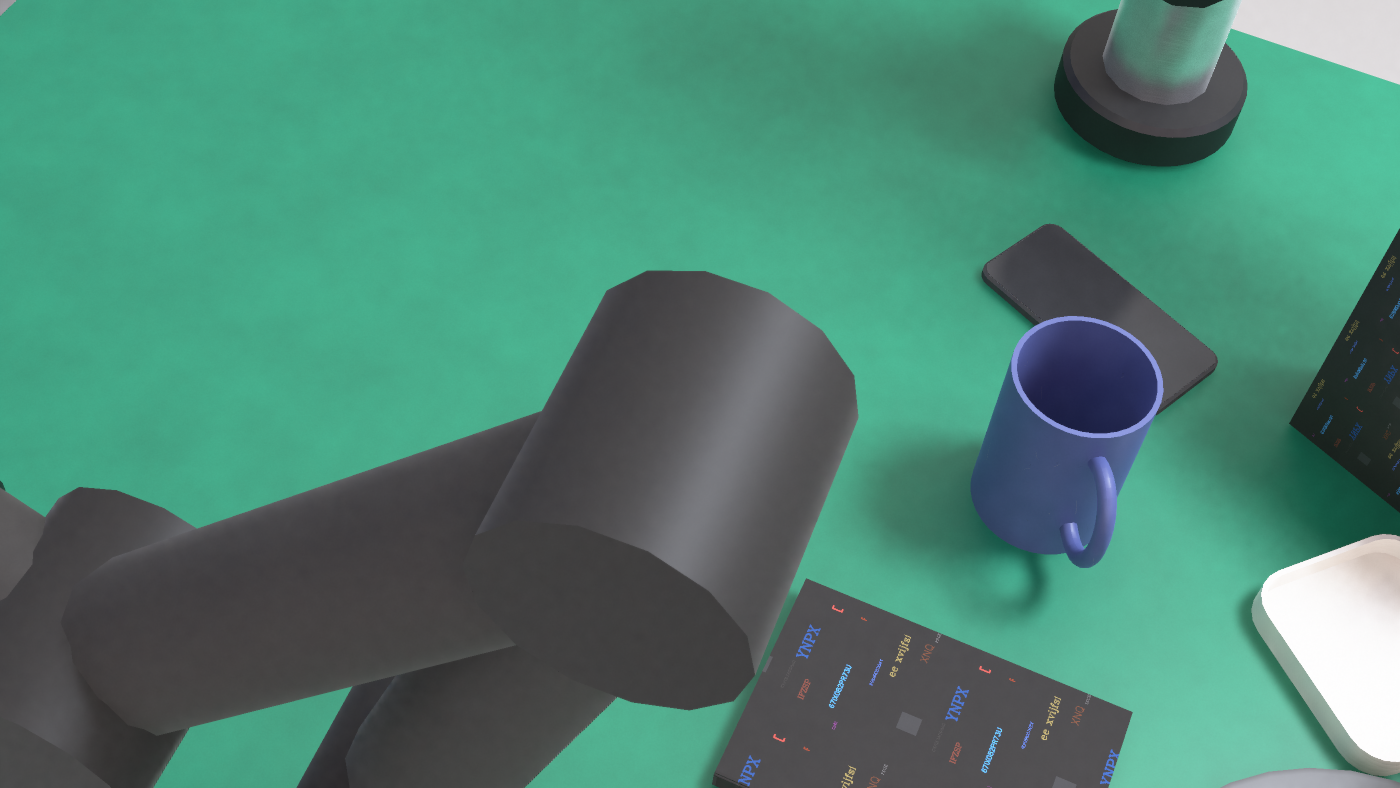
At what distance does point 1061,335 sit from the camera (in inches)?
38.89

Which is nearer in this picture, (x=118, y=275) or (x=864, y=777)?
(x=864, y=777)

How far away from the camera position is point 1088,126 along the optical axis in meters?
1.206

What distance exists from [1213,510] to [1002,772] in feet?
0.736

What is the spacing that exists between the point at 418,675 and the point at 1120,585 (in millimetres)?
496

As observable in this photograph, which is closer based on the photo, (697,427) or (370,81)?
(697,427)

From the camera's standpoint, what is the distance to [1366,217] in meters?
1.197

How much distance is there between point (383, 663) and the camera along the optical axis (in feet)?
1.866

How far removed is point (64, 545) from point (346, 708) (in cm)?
16.5

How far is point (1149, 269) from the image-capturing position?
1156mm

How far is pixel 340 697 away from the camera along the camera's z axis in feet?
3.087

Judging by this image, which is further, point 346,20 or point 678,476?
point 346,20

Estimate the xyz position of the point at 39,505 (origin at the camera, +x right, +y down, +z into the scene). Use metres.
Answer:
(-0.360, 0.061, 0.996)

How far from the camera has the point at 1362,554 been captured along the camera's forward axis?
1.033 m

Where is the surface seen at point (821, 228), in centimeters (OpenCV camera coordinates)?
(7.7, -10.5, 115.7)

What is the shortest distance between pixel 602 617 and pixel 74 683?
22.7cm

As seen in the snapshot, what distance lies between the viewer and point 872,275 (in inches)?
44.77
